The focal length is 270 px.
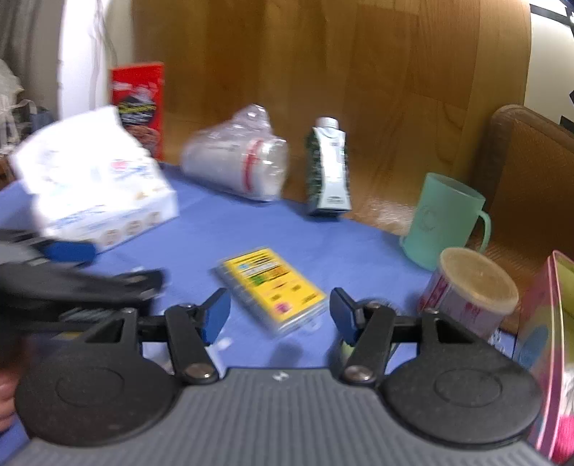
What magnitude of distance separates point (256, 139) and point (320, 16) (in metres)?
0.21

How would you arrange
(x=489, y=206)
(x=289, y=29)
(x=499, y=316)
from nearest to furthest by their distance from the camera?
(x=499, y=316) → (x=489, y=206) → (x=289, y=29)

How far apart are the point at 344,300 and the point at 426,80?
13.03 inches

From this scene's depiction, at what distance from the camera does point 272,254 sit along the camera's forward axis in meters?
0.24

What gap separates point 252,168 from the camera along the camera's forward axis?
0.33 metres

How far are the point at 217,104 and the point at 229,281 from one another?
355 mm

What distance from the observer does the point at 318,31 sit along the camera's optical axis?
0.31 metres

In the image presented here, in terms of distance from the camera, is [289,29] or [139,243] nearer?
[139,243]

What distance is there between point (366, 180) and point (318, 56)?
0.652 ft

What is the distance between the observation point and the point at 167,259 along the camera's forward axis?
0.733 feet

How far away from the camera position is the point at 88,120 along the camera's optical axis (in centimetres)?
21.0

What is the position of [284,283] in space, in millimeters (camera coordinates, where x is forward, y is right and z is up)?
(205, -2, -39)

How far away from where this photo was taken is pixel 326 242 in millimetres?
290

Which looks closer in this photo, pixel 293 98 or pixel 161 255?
pixel 161 255

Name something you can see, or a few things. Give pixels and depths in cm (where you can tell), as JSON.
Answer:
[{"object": "pink box", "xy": [546, 344]}, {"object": "yellow card case", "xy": [274, 289], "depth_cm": 19.8}, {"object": "tin", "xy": [470, 290], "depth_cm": 15.6}]

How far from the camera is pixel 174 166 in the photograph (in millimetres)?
437

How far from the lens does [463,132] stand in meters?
0.29

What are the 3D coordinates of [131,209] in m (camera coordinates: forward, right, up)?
(0.220, -0.144, 0.021)
